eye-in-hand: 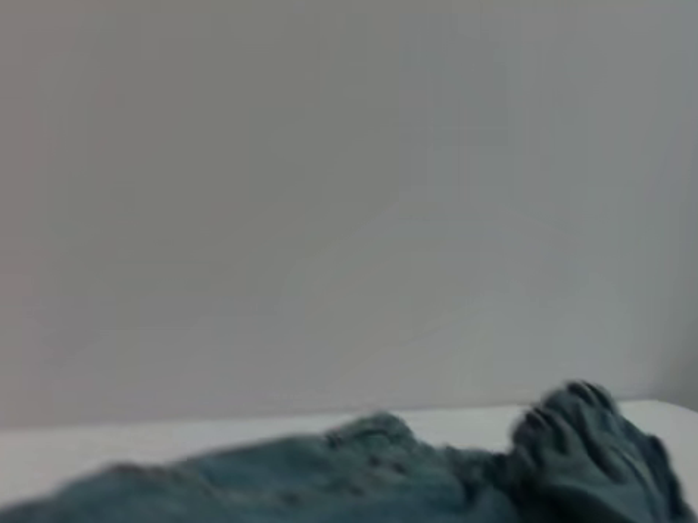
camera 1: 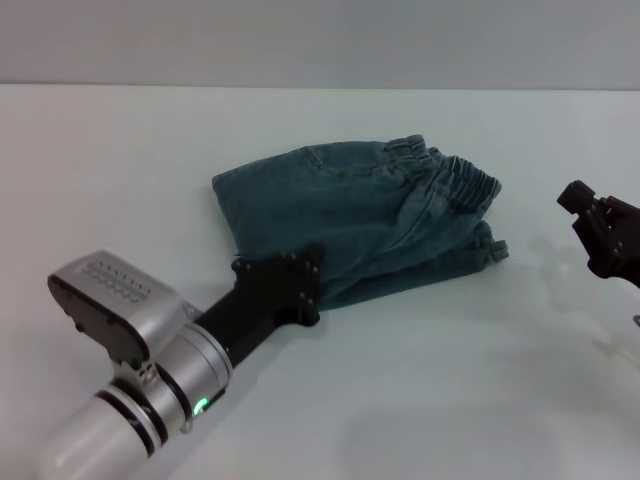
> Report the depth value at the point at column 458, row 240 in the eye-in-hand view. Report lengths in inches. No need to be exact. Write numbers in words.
twenty-two inches
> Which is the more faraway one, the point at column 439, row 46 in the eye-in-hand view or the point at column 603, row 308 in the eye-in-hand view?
the point at column 603, row 308 in the eye-in-hand view
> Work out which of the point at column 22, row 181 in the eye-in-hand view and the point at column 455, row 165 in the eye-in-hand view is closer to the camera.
the point at column 22, row 181 in the eye-in-hand view
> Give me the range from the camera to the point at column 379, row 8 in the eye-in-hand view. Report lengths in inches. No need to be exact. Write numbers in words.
nineteen inches
